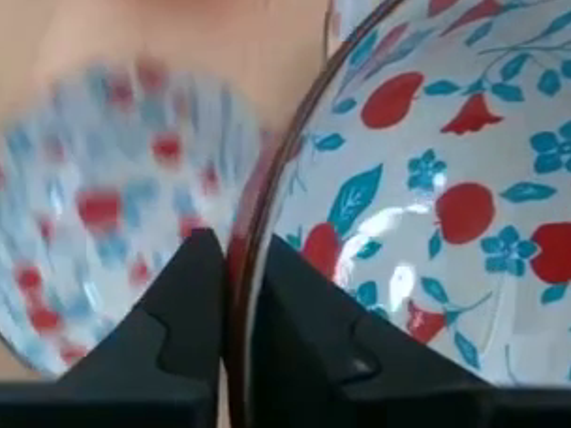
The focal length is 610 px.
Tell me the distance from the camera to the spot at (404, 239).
It's roughly 6.2 inches from the lens.
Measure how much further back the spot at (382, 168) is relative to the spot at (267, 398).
Looks like 2.7 inches.
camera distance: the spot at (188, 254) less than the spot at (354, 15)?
yes
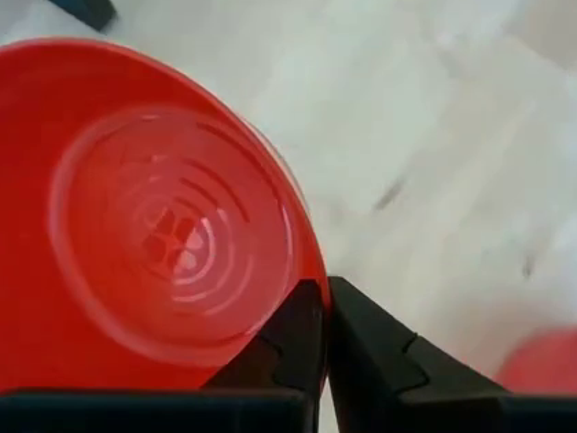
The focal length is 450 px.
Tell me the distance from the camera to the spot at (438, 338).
It's roughly 10.1 inches from the lens.
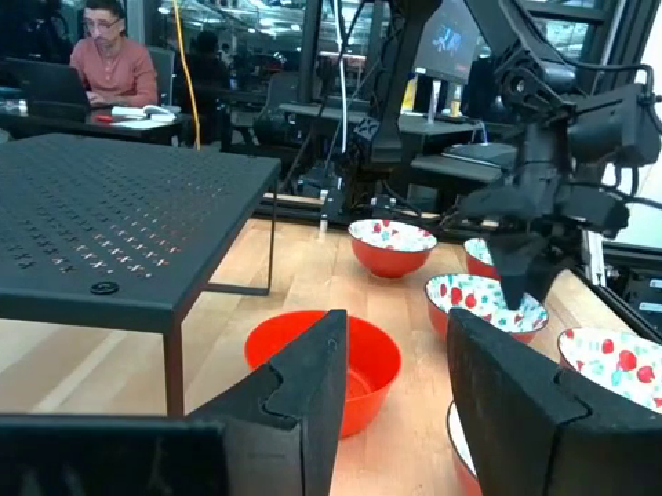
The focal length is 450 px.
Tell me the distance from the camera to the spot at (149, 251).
It's roughly 8.3 inches from the lens.
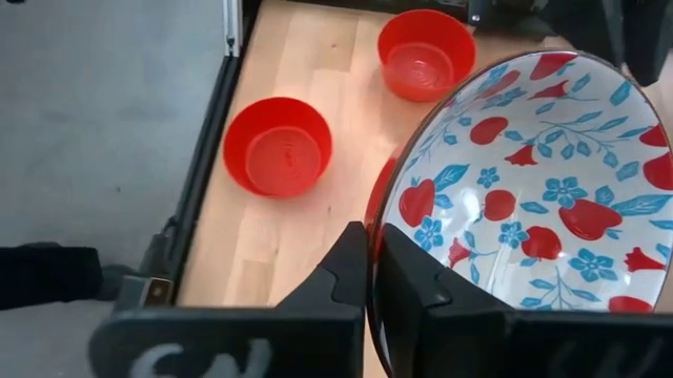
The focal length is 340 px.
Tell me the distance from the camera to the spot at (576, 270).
It's roughly 5.9 inches from the lens.
